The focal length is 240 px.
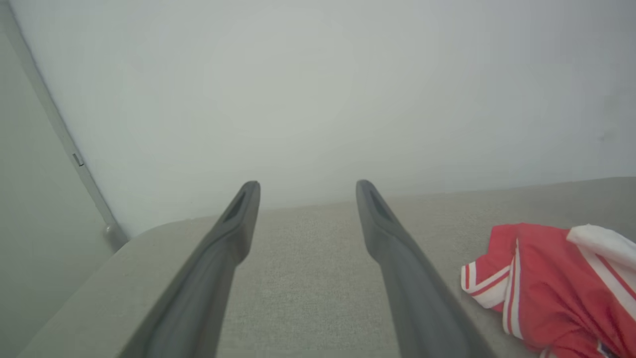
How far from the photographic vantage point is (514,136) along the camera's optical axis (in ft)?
1.972

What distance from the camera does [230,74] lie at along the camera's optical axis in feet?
1.822

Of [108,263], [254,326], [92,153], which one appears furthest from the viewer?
[92,153]

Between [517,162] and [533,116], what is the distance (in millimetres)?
123

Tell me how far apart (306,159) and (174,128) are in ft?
1.120

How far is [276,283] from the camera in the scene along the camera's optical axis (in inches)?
11.90

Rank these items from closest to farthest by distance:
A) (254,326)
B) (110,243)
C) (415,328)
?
(415,328) < (254,326) < (110,243)

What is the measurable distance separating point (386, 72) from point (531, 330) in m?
0.508

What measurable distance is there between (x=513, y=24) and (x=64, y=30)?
0.994m

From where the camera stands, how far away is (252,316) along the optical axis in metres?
0.264

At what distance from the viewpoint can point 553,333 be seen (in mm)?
171

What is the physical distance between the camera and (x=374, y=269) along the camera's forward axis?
302mm

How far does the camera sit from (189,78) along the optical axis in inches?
22.00

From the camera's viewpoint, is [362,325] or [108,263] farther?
[108,263]

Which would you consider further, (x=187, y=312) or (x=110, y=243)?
(x=110, y=243)

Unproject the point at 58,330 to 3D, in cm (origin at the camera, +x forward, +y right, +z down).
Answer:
(28.3, -32.2, 19.9)

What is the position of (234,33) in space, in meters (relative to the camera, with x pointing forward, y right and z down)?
(0.521, -0.174, -0.301)

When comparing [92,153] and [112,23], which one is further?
[92,153]

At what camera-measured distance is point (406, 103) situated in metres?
0.575

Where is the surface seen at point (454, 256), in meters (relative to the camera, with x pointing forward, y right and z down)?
(0.306, 0.178, 0.108)

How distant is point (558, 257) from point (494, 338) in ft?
0.300

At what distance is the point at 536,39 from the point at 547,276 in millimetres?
585

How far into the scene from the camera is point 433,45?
0.524 metres
